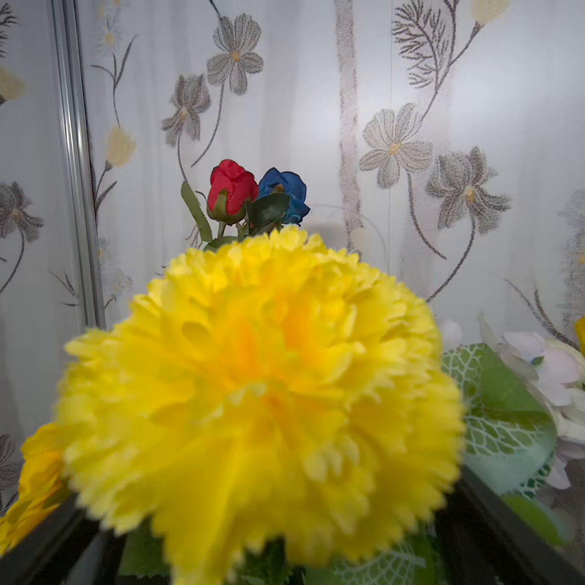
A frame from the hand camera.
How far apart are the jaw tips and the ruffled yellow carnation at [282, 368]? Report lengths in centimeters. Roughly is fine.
5 centimeters
